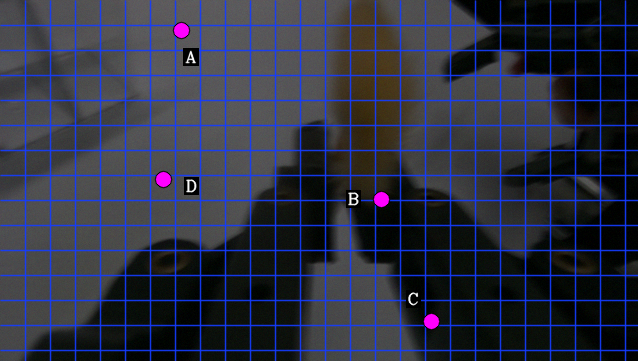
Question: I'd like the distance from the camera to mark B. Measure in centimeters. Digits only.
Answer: 8.8

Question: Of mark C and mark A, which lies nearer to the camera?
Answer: mark C

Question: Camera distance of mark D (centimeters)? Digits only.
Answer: 20.7

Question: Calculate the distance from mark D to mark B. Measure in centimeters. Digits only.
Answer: 16.6

